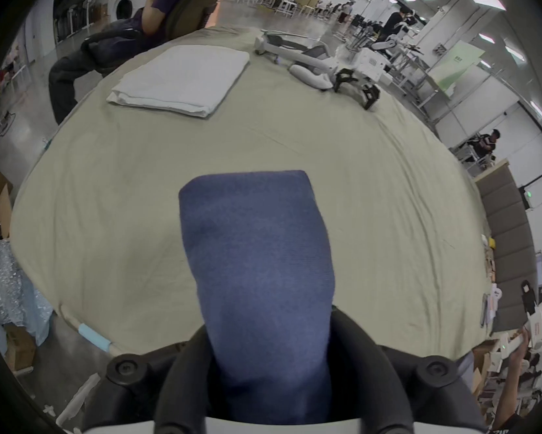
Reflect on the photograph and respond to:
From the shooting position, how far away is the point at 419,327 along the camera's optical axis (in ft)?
0.898

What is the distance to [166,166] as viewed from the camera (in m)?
0.256

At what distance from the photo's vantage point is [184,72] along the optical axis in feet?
1.106

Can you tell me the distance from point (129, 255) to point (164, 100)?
31.0 centimetres

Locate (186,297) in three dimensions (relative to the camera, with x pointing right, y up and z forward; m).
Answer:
(-0.105, -0.098, 0.200)

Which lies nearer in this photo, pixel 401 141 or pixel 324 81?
pixel 324 81

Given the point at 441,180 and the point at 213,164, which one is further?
the point at 441,180

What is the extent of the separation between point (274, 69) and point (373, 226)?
525 mm

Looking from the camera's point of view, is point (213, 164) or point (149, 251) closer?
point (149, 251)

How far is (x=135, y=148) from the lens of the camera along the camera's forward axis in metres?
0.251

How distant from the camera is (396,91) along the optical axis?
2356 mm

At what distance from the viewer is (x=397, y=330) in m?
0.260

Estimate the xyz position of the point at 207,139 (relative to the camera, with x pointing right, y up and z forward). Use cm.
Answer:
(-11.4, 13.5, 29.7)

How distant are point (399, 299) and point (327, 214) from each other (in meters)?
0.231

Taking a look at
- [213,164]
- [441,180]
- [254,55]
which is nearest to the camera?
[213,164]

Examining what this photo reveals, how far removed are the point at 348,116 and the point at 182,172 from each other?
1.531 ft

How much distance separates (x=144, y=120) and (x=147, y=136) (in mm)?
49

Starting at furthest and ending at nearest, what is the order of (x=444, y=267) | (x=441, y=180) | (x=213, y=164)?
1. (x=441, y=180)
2. (x=444, y=267)
3. (x=213, y=164)

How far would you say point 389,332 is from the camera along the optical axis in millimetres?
255

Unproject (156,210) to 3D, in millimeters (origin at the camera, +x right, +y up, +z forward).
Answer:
(-161, 9, 229)

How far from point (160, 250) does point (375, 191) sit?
417 mm

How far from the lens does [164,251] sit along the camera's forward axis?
0.213m

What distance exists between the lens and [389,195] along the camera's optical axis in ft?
1.234
